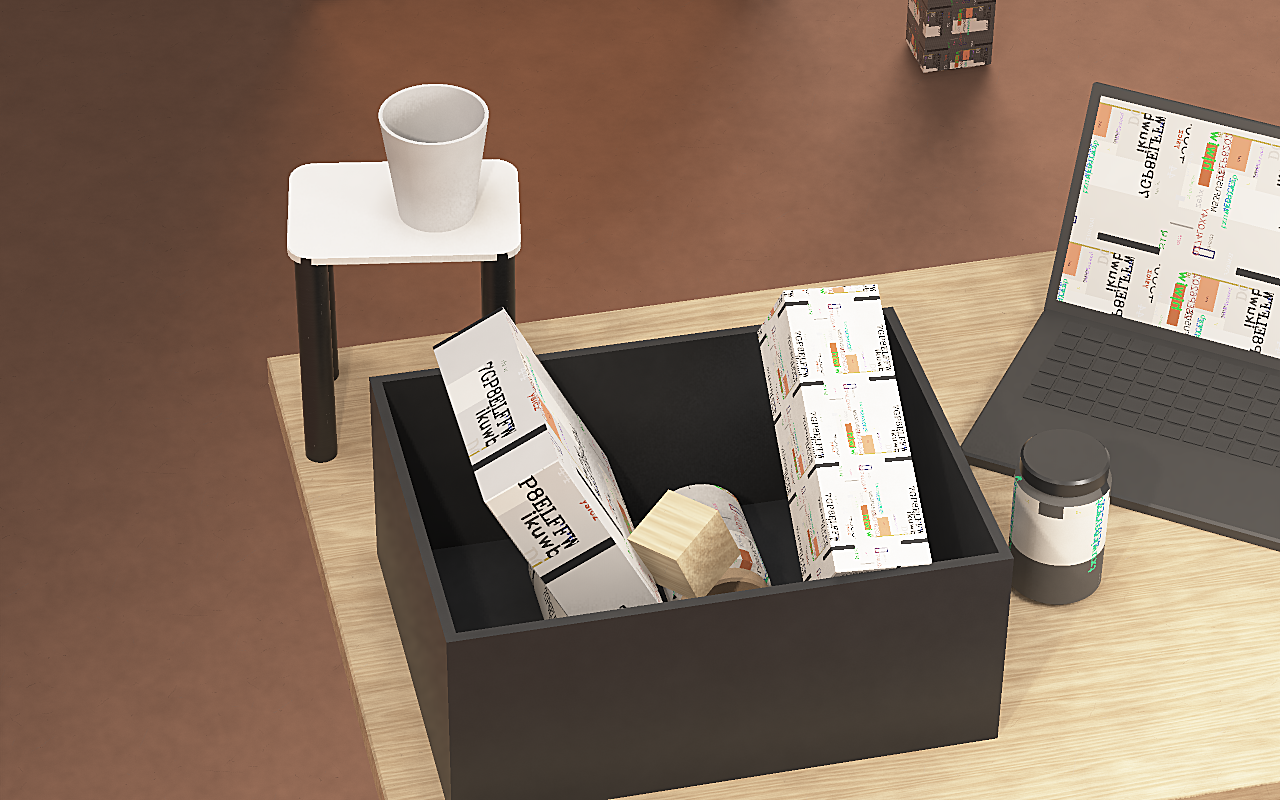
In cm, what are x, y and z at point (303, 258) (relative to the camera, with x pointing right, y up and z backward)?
(-25.3, 10.6, -285.2)

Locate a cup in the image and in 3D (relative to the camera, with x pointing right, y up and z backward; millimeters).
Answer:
(434, 153), at (-153, 183, -2819)

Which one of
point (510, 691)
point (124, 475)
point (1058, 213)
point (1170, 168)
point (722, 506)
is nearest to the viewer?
point (510, 691)

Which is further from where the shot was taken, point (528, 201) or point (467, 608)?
point (528, 201)

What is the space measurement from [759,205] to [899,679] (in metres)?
2.218

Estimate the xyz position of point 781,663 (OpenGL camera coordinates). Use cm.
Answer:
(9.8, -18.3, -263.5)

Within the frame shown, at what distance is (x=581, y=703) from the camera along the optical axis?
8.577 ft

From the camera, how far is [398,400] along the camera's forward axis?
2.790 metres

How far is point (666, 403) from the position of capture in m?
2.851

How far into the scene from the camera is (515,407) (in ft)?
8.644

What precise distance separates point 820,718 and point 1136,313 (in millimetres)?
581

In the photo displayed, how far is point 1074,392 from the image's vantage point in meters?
3.032

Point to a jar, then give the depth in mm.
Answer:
[1059, 516], 2785 mm

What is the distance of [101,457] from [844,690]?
193.0 cm

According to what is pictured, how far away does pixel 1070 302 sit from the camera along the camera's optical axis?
10.207 feet

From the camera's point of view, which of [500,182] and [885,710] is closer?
[885,710]

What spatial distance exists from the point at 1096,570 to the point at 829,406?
1.008 ft

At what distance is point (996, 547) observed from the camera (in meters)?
2.635

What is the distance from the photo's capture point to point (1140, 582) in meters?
2.867
